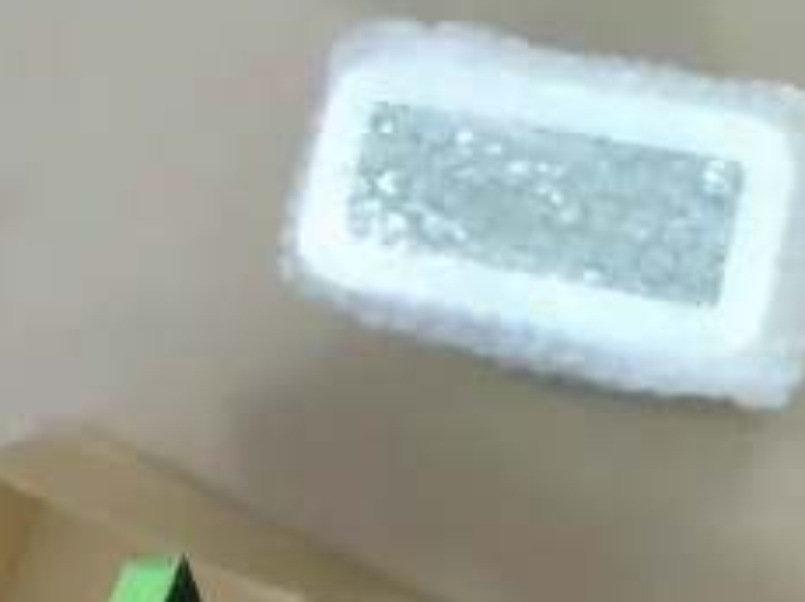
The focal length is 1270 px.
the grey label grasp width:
4.1 cm.
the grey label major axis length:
10.6 cm.
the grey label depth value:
34.8 cm.
